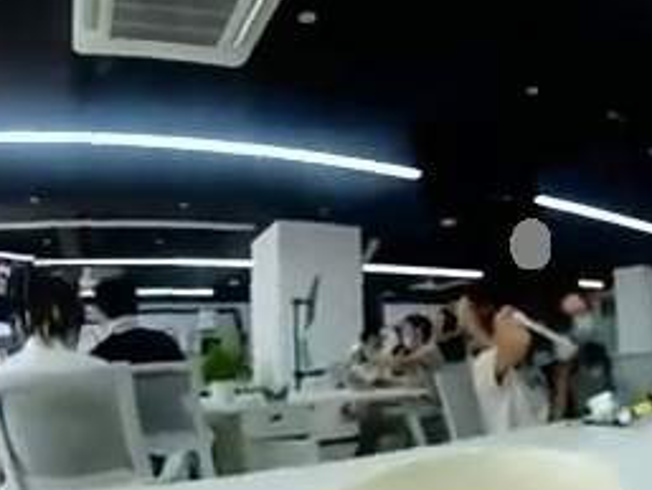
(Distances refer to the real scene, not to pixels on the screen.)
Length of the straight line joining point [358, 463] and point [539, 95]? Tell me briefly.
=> About 2.89 m.
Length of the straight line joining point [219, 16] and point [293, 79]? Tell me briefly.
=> About 0.98 m.
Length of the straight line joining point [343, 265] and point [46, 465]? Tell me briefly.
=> About 4.46 m.
